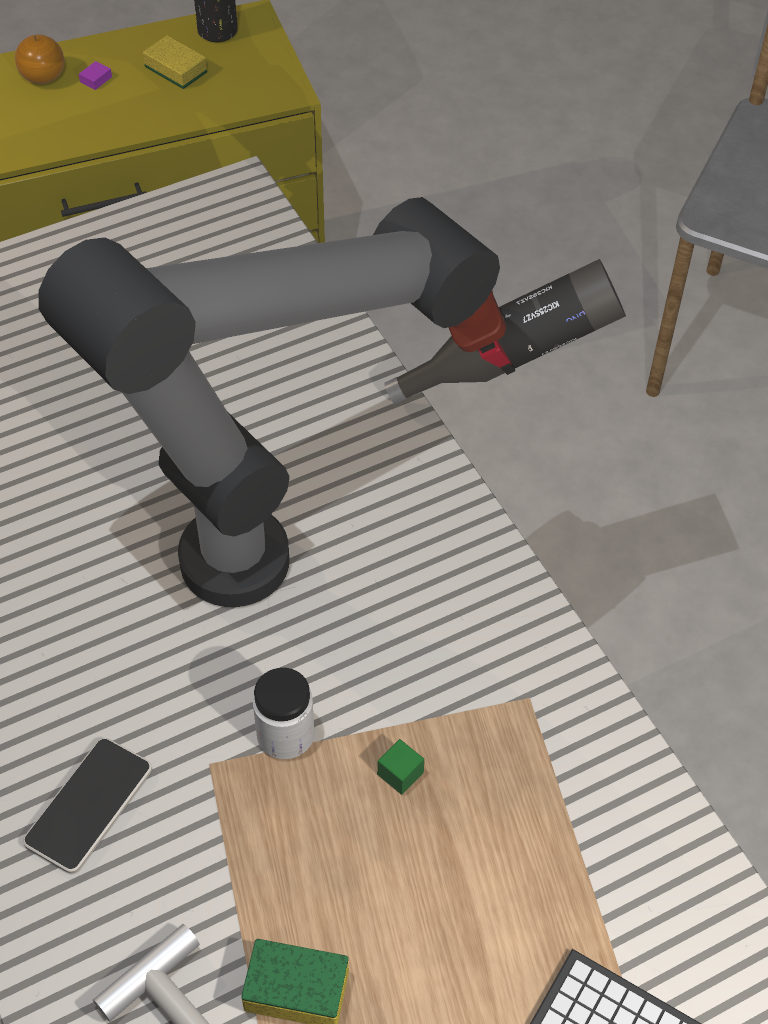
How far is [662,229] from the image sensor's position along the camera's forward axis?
342.3 centimetres

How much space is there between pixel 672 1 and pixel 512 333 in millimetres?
2392

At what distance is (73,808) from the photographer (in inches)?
63.25

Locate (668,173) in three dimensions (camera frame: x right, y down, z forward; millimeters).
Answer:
(649, -772, 3530)

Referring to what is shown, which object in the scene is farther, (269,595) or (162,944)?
(269,595)

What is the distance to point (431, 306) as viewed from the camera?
159.6 centimetres

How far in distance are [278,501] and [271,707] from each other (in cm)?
23.0

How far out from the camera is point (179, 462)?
1566mm

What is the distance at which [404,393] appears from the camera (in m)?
1.910

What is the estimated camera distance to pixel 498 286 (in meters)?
3.316

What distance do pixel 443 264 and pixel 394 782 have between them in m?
0.539

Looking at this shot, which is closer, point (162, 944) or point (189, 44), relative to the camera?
point (162, 944)

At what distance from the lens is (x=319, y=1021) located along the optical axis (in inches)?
57.89

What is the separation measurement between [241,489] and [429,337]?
5.506ft

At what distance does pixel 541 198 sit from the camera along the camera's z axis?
11.411 ft

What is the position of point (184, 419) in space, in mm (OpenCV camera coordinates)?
(-191, -89, 1484)

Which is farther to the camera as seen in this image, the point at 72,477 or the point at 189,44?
the point at 189,44
